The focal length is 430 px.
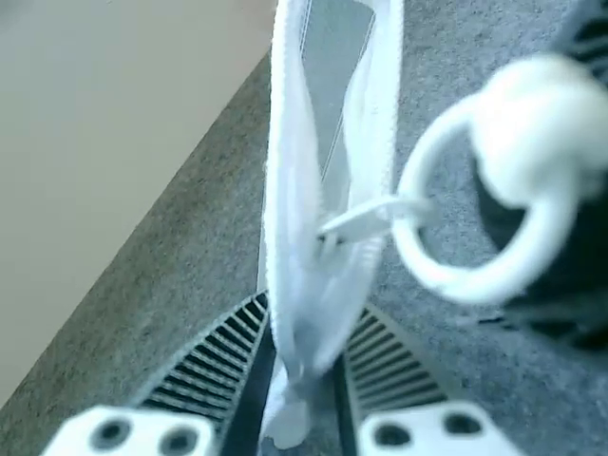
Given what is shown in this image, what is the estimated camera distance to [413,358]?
92mm

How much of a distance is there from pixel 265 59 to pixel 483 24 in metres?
0.28

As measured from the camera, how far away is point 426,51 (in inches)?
14.83

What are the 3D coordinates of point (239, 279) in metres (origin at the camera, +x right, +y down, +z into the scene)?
(-0.051, 0.041, 0.341)

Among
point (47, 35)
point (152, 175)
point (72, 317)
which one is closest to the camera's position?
point (47, 35)

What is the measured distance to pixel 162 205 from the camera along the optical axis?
471 mm

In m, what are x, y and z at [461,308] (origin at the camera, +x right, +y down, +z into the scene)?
(0.085, 0.043, 0.232)

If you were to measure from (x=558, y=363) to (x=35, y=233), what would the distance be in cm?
42.7

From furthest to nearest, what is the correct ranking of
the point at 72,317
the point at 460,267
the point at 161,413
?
the point at 72,317 > the point at 460,267 > the point at 161,413

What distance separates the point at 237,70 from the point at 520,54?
32.6cm

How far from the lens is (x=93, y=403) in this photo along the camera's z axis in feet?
1.15

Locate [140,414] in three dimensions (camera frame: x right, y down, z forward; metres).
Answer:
(-0.029, 0.033, 0.077)

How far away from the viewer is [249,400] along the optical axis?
9.3 cm

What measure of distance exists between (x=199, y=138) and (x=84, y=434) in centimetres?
46.8

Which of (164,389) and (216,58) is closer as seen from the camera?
(164,389)

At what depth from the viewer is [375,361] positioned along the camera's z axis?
0.304 ft

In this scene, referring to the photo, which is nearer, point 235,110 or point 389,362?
point 389,362

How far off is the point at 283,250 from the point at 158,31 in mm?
444

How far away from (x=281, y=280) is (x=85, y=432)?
0.148ft

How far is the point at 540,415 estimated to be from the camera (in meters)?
0.19

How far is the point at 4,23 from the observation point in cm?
36.1

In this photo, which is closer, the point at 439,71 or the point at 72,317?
the point at 439,71

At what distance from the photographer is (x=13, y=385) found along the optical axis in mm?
419
